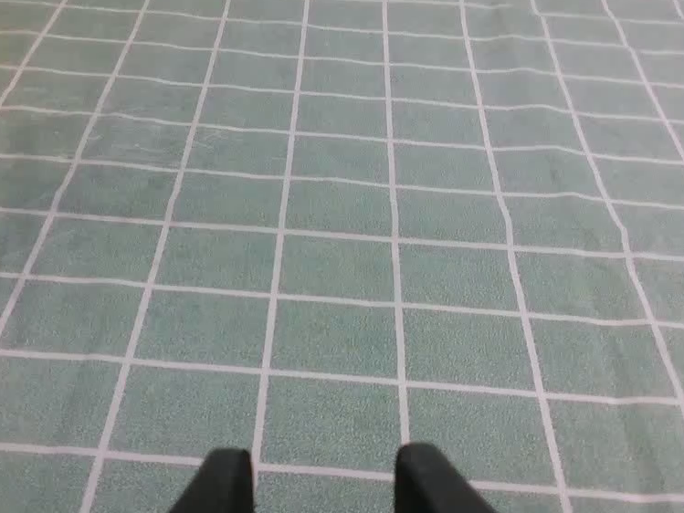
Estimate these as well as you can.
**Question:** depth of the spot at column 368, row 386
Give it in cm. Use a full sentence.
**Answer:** The z-distance from the camera to the spot at column 368, row 386 is 27.9 cm.

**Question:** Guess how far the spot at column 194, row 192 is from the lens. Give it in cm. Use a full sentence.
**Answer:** The spot at column 194, row 192 sits 35.7 cm from the camera.

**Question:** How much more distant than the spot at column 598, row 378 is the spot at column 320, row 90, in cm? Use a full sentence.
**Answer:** How much farther the spot at column 320, row 90 is than the spot at column 598, row 378 from the camera: 14.3 cm.

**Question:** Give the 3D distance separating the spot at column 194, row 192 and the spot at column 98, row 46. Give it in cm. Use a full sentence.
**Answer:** The distance from the spot at column 194, row 192 to the spot at column 98, row 46 is 15.0 cm.

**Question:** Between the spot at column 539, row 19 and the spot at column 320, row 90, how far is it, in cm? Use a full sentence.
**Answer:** The estimated distance from the spot at column 539, row 19 to the spot at column 320, row 90 is 17.0 cm.

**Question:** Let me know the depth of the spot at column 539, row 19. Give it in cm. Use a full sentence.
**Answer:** The camera depth at the spot at column 539, row 19 is 52.9 cm.

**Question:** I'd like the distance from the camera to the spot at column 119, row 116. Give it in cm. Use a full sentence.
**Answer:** In this image, the depth of the spot at column 119, row 116 is roughly 39.9 cm.

